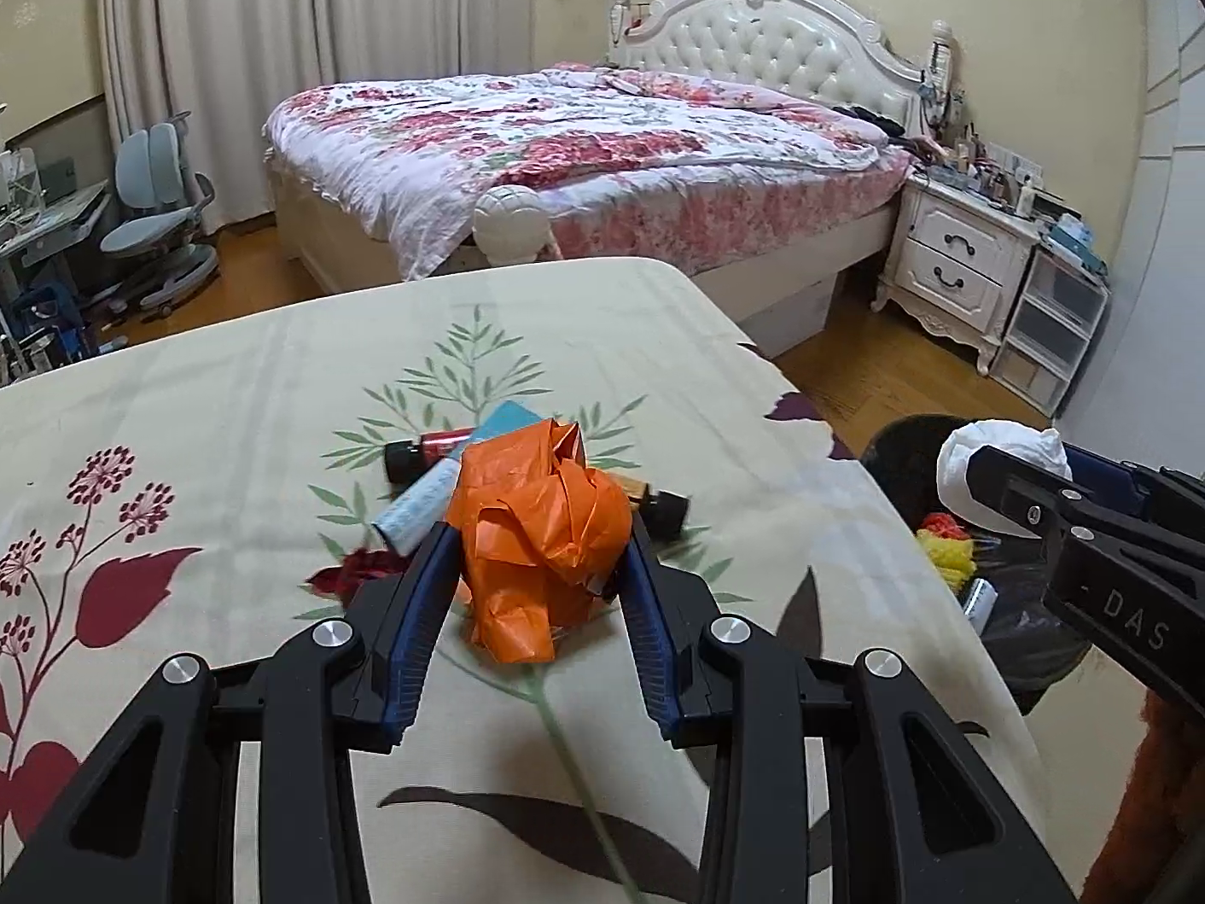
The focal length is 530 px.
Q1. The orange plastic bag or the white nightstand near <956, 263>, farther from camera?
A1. Of the pair the orange plastic bag and the white nightstand near <956, 263>, the one farther out is the white nightstand.

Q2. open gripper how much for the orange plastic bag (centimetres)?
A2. In reality, the orange plastic bag is 3.3cm wide.

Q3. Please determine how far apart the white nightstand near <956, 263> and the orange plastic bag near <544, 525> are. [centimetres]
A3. The estimated distance from the orange plastic bag near <544, 525> to the white nightstand near <956, 263> is 192.9cm.

